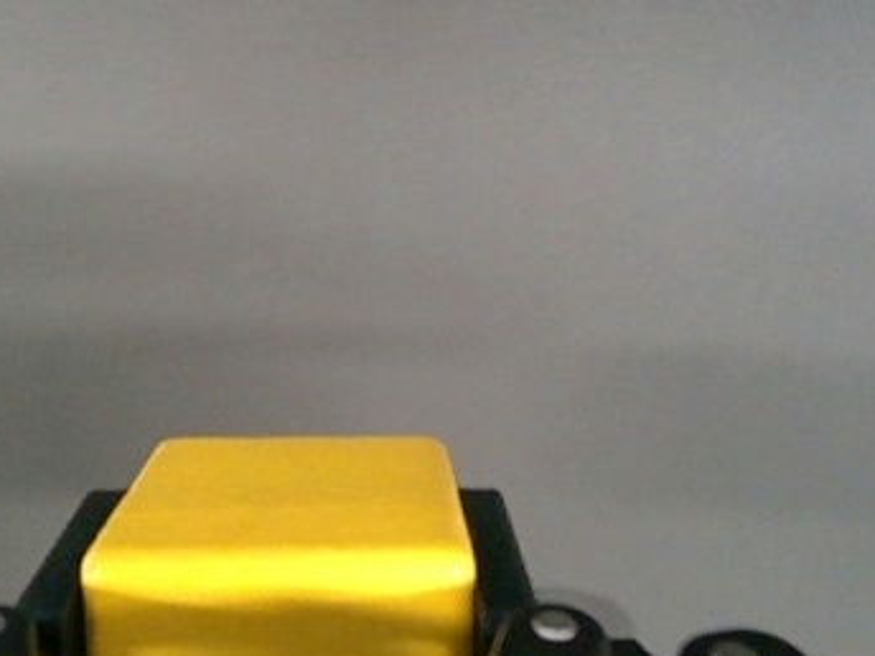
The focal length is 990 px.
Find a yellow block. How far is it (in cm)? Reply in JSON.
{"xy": [275, 586], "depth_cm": 12.8}
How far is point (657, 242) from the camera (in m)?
0.32
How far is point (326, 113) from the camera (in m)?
0.31
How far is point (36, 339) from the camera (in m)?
0.33
